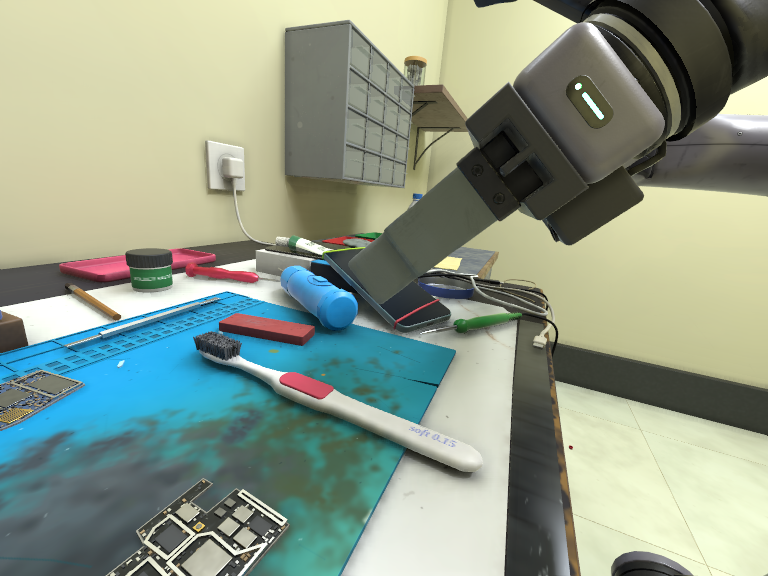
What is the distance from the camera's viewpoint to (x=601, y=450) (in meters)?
1.270

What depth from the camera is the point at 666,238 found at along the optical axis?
1.467 meters

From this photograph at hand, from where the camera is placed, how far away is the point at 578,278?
1639 mm

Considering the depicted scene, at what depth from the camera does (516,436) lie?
0.583 ft

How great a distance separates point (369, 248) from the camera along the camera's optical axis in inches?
6.63

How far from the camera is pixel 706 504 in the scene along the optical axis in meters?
1.068

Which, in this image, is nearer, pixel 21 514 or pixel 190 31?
pixel 21 514

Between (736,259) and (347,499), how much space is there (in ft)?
6.460

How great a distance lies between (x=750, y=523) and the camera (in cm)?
101.4

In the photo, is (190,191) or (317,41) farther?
(317,41)

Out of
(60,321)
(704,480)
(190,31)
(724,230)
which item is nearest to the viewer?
(60,321)

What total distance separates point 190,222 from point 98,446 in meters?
0.535

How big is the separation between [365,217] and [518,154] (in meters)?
1.121

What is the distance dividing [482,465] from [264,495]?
97 mm

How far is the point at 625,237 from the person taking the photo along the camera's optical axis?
1526 millimetres

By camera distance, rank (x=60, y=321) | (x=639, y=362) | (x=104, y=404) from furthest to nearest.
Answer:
(x=639, y=362) → (x=60, y=321) → (x=104, y=404)

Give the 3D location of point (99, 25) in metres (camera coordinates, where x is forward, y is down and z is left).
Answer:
(0.427, -0.340, 0.368)

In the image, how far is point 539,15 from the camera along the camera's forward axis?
147.4 centimetres

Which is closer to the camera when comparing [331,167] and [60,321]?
[60,321]

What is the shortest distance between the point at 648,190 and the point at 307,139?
152.1 cm

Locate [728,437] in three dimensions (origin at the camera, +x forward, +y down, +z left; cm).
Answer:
(141.3, 64.1, -147.6)

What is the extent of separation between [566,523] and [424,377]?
10.6cm

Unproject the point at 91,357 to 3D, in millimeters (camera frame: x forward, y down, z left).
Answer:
(210, 44, 187)
